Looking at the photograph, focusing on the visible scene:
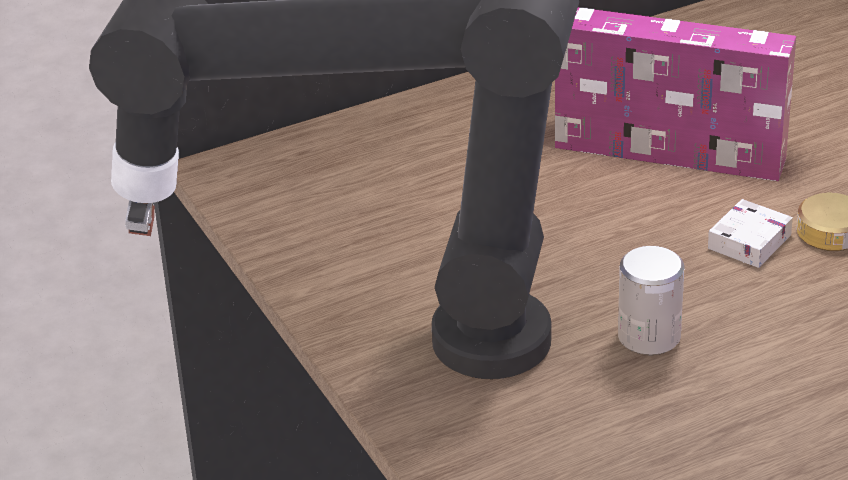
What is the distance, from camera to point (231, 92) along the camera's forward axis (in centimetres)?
272.4

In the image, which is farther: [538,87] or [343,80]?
[343,80]

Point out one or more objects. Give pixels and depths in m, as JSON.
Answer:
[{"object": "can", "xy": [650, 300], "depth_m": 2.297}]

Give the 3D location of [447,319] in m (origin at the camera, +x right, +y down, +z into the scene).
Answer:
(0.028, 0.093, 2.362)

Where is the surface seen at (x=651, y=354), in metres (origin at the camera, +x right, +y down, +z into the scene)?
(0.265, 0.133, 2.344)

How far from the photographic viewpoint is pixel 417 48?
2.11m

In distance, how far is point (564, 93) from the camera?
265.2 centimetres

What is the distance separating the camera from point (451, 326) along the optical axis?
2.35 metres

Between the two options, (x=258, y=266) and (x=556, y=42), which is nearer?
(x=556, y=42)

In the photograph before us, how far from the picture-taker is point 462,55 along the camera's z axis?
2083 millimetres

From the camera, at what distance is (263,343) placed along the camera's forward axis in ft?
9.80

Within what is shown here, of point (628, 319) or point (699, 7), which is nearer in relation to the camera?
point (628, 319)

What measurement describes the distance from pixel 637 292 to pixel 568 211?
12.33 inches

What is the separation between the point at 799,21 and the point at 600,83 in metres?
0.47

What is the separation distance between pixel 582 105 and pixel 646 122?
0.287 ft

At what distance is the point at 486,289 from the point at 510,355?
0.312 feet

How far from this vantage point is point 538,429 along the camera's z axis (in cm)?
225.2

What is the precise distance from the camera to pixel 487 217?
2222 mm
